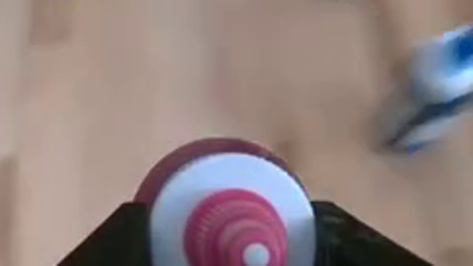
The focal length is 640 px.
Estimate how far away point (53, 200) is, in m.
0.365
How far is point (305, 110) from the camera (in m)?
0.374
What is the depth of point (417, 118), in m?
0.310
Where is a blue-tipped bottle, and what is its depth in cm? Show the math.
Location: (460, 59)
Edge pixels: (410, 61), (472, 107)
Size in the image = sqrt((472 - 410)^2 + (107 - 61)^2) = 77 px
Physical size ≈ 3.5 cm
Distance = focal length * physical size / size in the image = 640 * 3.5 / 77 = 29.1 cm
